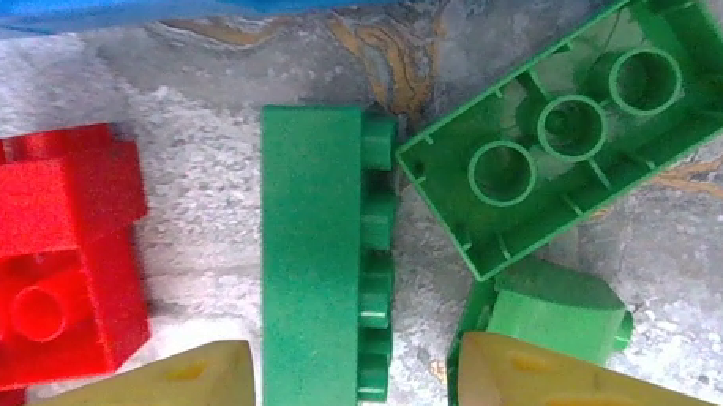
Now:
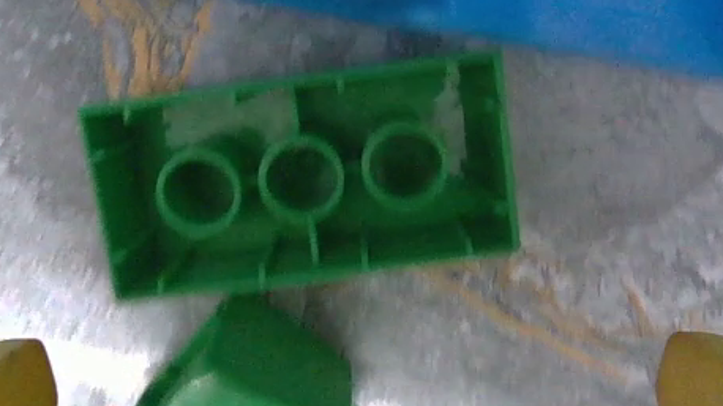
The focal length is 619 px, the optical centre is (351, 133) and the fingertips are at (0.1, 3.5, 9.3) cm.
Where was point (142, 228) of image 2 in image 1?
[457, 219]
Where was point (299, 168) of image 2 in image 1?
[563, 122]
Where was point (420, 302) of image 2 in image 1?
[676, 206]
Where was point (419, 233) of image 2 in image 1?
[679, 131]
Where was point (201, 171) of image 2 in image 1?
[494, 153]
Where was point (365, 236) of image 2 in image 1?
[635, 154]
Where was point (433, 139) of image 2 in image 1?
[659, 53]
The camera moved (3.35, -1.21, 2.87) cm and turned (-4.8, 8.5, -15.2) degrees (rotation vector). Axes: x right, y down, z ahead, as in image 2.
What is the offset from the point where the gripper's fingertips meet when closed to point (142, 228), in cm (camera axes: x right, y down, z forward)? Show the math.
Match in image 1: (457, 219)
Lens distortion: small
With the camera's turn undone = (457, 219) rotated by (4.8, -8.5, 15.2) degrees = (346, 179)
Parallax in x = 346 − 142 = 204 px
Pixels from centre = 346 − 351 = -5 px
Depth = (focal length × move right − pixels from centre × move ahead) ÷ parallax = (619 × 3.35 − (-5) × 2.87) ÷ 204 = (2073.65 − (-14.35)) ÷ 204 = 2088 ÷ 204 = 10.2 cm
Right of the camera = (x − centre x) × depth ÷ focal length = (142 − 351) × 10.2 ÷ 619 = -3.4 cm
Down from the camera = (y − centre y) × depth ÷ focal length = (228 − 133) × 10.2 ÷ 619 = 1.6 cm
Offset = (right, down, depth) − fingertips = (-3.4, 1.6, 10.2) − (0.1, 3.5, 9.3) = (-3.5, -1.9, 0.9) cm
Between the fingers? no
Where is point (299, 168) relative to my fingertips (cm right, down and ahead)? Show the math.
Match in image 1: (563, 122)
Lens distortion: small
With the camera's turn undone = (563, 122) rotated by (4.8, -8.5, 15.2) degrees = (468, 114)
Parallax in x = 468 − 299 = 169 px
Pixels from centre = 468 − 351 = 117 px
Depth = (focal length × move right − pixels from centre × move ahead) ÷ parallax = (619 × 3.35 − 117 × 2.87) ÷ 169 = (2073.65 − 335.79) ÷ 169 = 1737.86 ÷ 169 = 10.3 cm
Right of the camera = (x − centre x) × depth ÷ focal length = (299 − 351) × 10.3 ÷ 619 = -0.9 cm
Down from the camera = (y − centre y) × depth ÷ focal length = (168 − 133) × 10.3 ÷ 619 = 0.6 cm
Offset = (right, down, depth) − fingertips = (-0.9, 0.6, 10.3) − (0.1, 3.5, 9.3) = (-1.0, -2.9, 1.0) cm
Between the fingers? no
